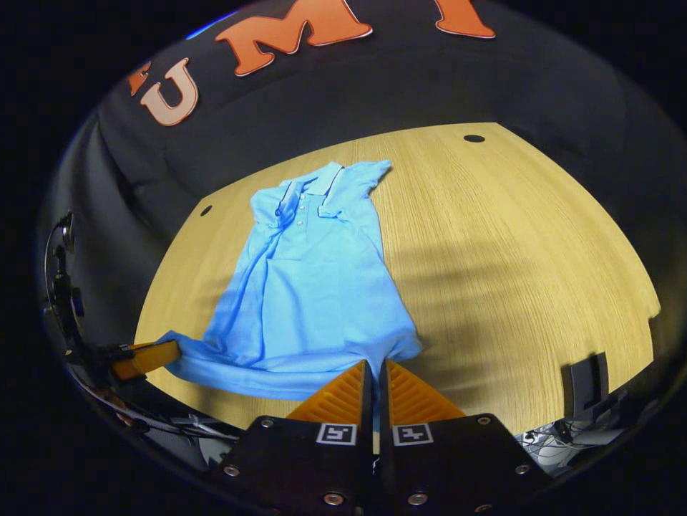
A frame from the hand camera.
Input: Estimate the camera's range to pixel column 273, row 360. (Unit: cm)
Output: 23.6cm
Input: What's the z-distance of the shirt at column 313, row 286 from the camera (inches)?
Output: 11.5in
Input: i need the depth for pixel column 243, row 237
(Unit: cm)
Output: 44.3cm
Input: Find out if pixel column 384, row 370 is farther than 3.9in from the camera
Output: yep
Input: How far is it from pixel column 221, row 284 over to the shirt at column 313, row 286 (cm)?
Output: 20.3cm
